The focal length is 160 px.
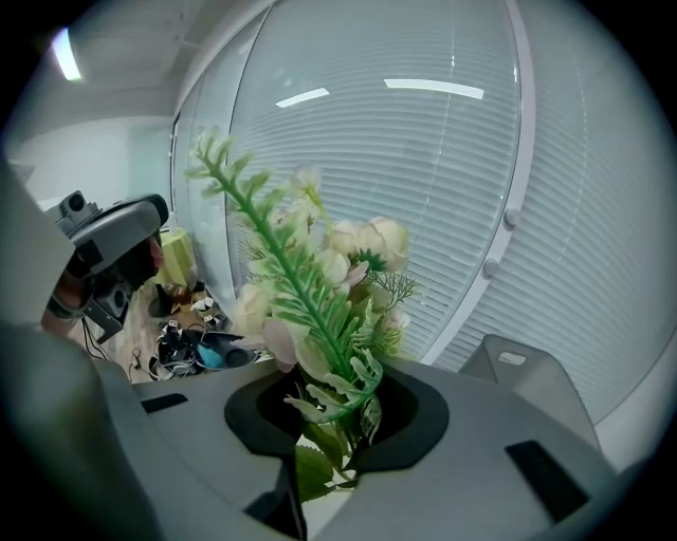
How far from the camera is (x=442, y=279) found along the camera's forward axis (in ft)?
1.052

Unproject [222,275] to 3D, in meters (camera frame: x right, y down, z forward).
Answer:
(-0.805, 0.039, 0.960)

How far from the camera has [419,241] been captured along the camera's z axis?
326 mm

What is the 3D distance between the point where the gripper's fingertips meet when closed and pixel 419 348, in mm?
407

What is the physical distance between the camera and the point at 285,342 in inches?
2.79

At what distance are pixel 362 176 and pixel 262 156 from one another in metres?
0.412

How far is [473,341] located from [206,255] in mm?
1639

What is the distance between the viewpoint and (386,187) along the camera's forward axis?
32.6 centimetres

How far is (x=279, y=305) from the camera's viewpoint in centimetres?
7.3

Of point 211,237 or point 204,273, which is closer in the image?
point 211,237

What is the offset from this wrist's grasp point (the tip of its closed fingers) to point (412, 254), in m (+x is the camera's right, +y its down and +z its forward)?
(0.172, -0.088, 0.237)

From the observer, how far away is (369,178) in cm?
33.8

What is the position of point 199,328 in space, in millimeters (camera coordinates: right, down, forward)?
(-1115, 468, 991)

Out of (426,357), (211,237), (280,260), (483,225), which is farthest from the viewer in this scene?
(211,237)

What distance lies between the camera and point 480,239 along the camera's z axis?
25.5cm

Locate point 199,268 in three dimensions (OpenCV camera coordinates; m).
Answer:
(-1.483, -0.007, 1.377)

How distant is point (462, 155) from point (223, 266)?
1219mm

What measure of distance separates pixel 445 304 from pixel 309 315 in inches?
14.77

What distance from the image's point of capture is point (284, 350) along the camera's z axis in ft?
0.232

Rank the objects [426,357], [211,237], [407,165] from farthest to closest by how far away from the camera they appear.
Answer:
[211,237]
[426,357]
[407,165]

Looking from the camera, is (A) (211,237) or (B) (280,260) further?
(A) (211,237)

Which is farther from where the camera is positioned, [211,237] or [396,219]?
[211,237]

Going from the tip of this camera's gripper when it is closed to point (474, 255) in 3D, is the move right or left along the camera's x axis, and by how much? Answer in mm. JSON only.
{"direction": "right", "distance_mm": 283}

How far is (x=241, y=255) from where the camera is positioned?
0.750 meters

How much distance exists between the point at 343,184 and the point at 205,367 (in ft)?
3.980

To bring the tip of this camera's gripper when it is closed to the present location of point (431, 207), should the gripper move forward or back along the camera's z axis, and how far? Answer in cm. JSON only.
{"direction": "forward", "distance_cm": 18.6}

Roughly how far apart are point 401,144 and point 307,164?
0.262 m
